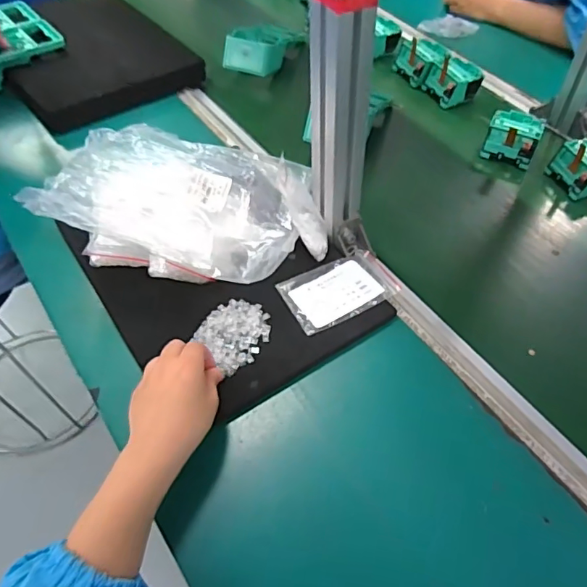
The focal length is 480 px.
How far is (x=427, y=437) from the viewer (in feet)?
1.371

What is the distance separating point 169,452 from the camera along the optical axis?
0.381 metres

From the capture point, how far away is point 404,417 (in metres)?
0.431

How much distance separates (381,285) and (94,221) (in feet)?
0.964

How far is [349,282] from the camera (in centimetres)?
53.3

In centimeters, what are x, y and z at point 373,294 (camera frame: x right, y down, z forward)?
(8.9, 0.2, 51.8)

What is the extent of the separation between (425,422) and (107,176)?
418 millimetres

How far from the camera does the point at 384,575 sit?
387 millimetres

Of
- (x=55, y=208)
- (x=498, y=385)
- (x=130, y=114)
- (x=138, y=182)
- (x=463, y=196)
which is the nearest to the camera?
(x=498, y=385)

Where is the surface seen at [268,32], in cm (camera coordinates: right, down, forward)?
(-3.6, -45.1, 90.5)

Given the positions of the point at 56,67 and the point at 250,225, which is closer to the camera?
the point at 250,225

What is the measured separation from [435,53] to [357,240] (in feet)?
1.457

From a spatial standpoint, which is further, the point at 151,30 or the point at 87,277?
the point at 151,30

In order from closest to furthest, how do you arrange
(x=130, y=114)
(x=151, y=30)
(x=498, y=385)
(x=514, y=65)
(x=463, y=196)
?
(x=498, y=385)
(x=463, y=196)
(x=130, y=114)
(x=151, y=30)
(x=514, y=65)

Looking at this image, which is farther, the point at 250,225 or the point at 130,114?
the point at 130,114

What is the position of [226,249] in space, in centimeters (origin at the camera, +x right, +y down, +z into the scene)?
(-6.5, -4.2, 51.0)

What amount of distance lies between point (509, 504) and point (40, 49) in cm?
90.2

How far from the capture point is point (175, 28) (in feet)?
4.747

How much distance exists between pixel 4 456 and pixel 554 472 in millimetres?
1312

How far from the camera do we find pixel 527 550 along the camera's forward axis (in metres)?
0.357

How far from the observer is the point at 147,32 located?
2.877ft

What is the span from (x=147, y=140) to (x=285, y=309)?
25.8cm

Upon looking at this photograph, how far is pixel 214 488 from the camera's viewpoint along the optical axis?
416mm
